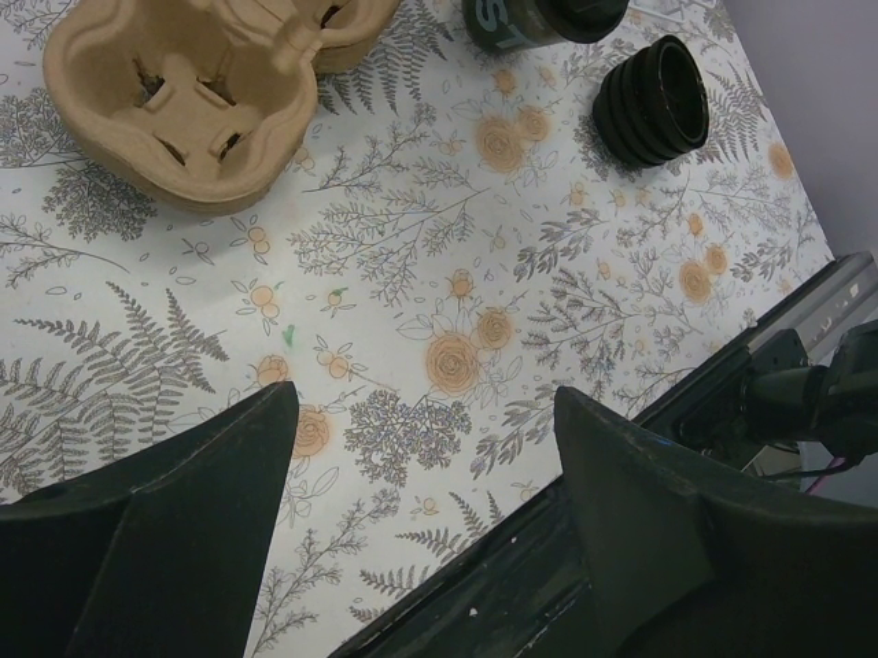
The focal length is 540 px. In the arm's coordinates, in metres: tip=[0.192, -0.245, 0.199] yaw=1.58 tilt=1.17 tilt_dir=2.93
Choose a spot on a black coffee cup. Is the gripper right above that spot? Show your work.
Black coffee cup: at (650, 113)
Where the gripper would land: (279, 430)
Gap right in the picture: about 0.241 m
Gap up in the picture: about 0.239 m
Picture right, in the arm's axes = (cos(yaw), sin(yaw)) = (cos(1.58), sin(1.58)) = (-0.009, 1.000)
Picture up, in the arm's axes = (-sin(yaw), cos(yaw)) = (-1.000, -0.009)
Move = gap right * picture right + gap up * picture up = 0.241 * (-0.009, 1.000) + 0.239 * (-1.000, -0.009) = (-0.241, 0.239) m
New position = tip + move = (0.192, -0.245) + (-0.241, 0.239) = (-0.049, -0.006) m
Length of the move = sqrt((-0.241)^2 + 0.239^2) = 0.339 m
Lined up (within 0.02 m)? 0.339 >= 0.02, so no
